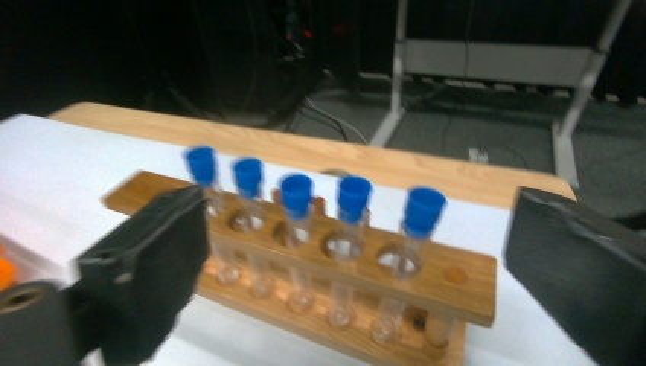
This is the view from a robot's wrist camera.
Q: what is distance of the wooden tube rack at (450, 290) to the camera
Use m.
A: approx. 0.15 m
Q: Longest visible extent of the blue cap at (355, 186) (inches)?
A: approx. 1 in
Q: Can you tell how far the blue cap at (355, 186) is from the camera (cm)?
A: approx. 16 cm
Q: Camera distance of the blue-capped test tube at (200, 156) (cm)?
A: approx. 18 cm
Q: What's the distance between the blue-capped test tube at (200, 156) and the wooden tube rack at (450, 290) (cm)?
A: approx. 14 cm
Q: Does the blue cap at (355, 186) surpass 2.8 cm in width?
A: no
